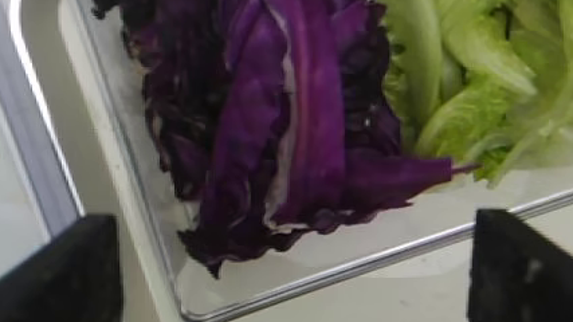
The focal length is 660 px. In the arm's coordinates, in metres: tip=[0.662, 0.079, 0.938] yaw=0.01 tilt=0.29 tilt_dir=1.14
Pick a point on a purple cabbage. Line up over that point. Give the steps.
Purple cabbage: pixel (279, 85)
Spot straight below the gripper: (252, 152)
Error right in the picture ≈ 0.010 m
Error up in the picture ≈ 0.024 m
Picture right, in the arm's axes = (cos(yaw), sin(yaw)) = (cos(0.01), sin(0.01)) = (1.000, 0.010)
Picture up, in the arm's axes = (-sin(yaw), cos(yaw)) = (-0.010, 1.000)
Move = error right · picture right + error up · picture up = 0.010 · (1.000, 0.010) + 0.024 · (-0.010, 1.000) = (0.010, 0.024) m
Goal = tip + move = (0.662, 0.079) + (0.010, 0.024) = (0.672, 0.103) m
Length of the move = √(0.010² + 0.024²) = 0.026 m
Lined up to begin with (within 0.02 m)? 0.026 ≥ 0.02, so no
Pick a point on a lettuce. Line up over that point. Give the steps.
Lettuce: pixel (506, 18)
Spot straight below the gripper: (252, 152)
Error right in the picture ≈ 0.094 m
Error up in the picture ≈ 0.046 m
Picture right, in the arm's axes = (cos(yaw), sin(yaw)) = (cos(0.01), sin(0.01)) = (1.000, 0.010)
Picture up, in the arm's axes = (-sin(yaw), cos(yaw)) = (-0.010, 1.000)
Move = error right · picture right + error up · picture up = 0.094 · (1.000, 0.010) + 0.046 · (-0.010, 1.000) = (0.094, 0.047) m
Goal = tip + move = (0.662, 0.079) + (0.094, 0.047) = (0.756, 0.126) m
Length of the move = √(0.094² + 0.047²) = 0.105 m
Lined up to begin with (within 0.02 m)? 0.105 ≥ 0.02, so no
